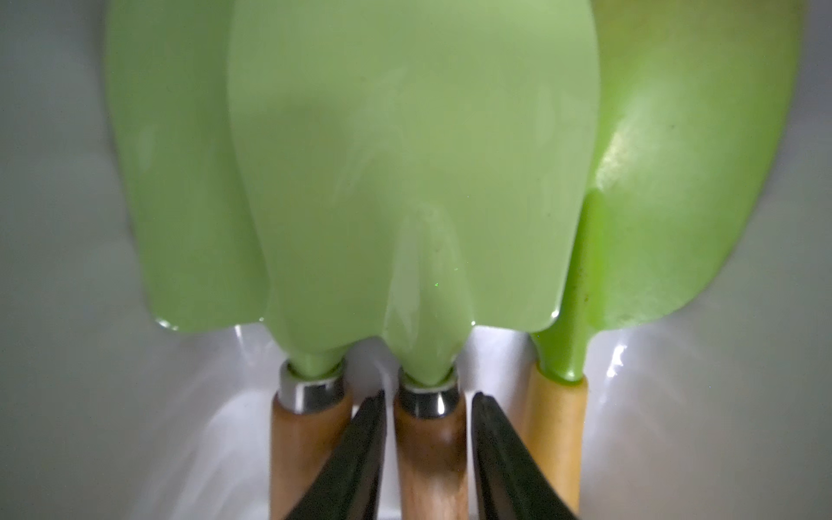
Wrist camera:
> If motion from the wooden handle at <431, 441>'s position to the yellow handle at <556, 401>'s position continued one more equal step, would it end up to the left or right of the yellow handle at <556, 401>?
right
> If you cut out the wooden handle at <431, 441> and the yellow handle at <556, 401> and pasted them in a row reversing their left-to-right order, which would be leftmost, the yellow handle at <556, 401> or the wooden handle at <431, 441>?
the yellow handle
